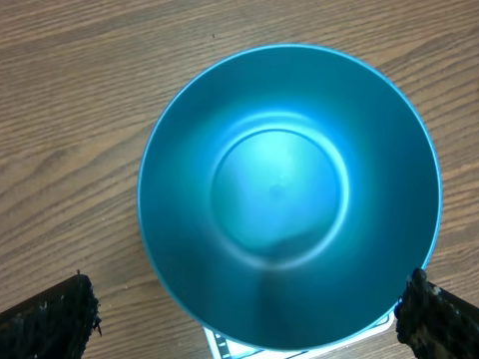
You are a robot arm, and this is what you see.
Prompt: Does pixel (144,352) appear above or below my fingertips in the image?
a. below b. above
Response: a.

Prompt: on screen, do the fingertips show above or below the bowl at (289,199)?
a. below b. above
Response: a.

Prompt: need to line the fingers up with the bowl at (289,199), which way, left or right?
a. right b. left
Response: a.

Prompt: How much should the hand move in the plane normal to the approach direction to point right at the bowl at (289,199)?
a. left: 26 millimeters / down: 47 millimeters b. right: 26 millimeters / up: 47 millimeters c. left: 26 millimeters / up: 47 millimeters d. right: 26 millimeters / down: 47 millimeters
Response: d.

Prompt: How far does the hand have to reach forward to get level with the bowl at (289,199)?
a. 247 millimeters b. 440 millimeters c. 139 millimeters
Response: c.

